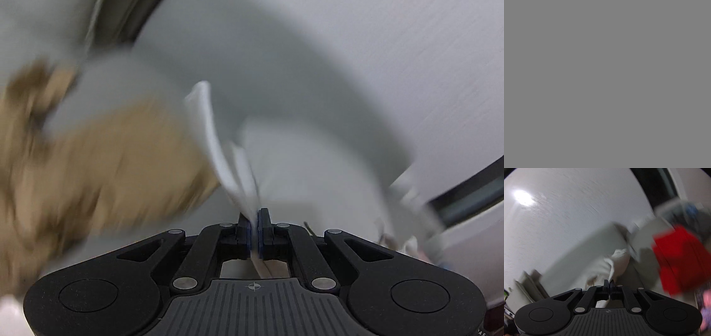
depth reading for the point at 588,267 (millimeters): 746
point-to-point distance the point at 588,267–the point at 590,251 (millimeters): 133
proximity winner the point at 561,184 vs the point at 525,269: point at 561,184
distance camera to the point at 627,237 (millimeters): 714
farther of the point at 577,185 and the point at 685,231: point at 577,185
